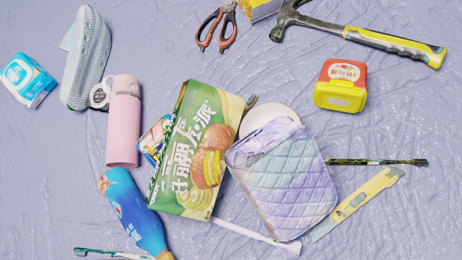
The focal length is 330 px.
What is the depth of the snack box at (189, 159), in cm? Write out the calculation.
Edge pixels: (215, 88), (175, 215)
Physical size across the view ≈ 24.5 cm
Size in pixels = √((215 − 175)² + (215 − 88)²) = 133 px
Depth = focal length × physical size / size in pixels = 330 × 24.5 / 133 = 60.8 cm
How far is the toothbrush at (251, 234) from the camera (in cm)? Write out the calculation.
Edge pixels: (211, 216), (301, 249)
Physical size across the view ≈ 17.3 cm
Size in pixels = √((301 − 211)² + (249 − 216)²) = 96 px
Depth = focal length × physical size / size in pixels = 330 × 17.3 / 96 = 59.5 cm
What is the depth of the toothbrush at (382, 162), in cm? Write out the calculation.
Edge pixels: (324, 162), (428, 162)
Physical size across the view ≈ 18.4 cm
Size in pixels = 428 − 324 = 104 px
Depth = focal length × physical size / size in pixels = 330 × 18.4 / 104 = 58.4 cm
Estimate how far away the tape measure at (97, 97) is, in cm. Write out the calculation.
Edge pixels: (99, 82), (99, 111)
Physical size across the view ≈ 6.5 cm
Size in pixels = 111 − 82 = 29 px
Depth = focal length × physical size / size in pixels = 330 × 6.5 / 29 = 74.0 cm
